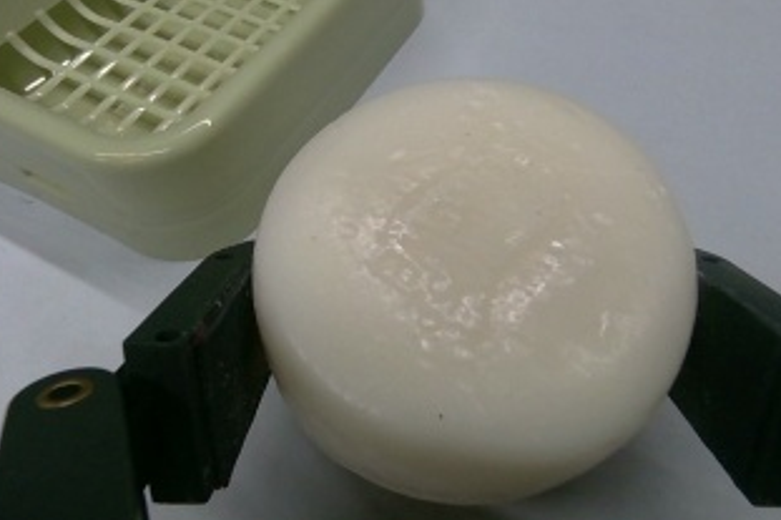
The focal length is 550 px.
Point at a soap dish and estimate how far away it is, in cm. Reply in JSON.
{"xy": [134, 76], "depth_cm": 14.0}
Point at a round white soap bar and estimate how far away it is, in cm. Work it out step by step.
Position in the image: (475, 254)
Edges: (273, 362), (676, 216)
Apparent span = √((676 − 273)² + (362 − 216)²) = 429 px
Physical span ≈ 5.8 cm
Depth = focal length × physical span ÷ apparent span = 550 × 5.8 ÷ 429 = 7.4 cm
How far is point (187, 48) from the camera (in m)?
0.144
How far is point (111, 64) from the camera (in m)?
0.142
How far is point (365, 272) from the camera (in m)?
0.070
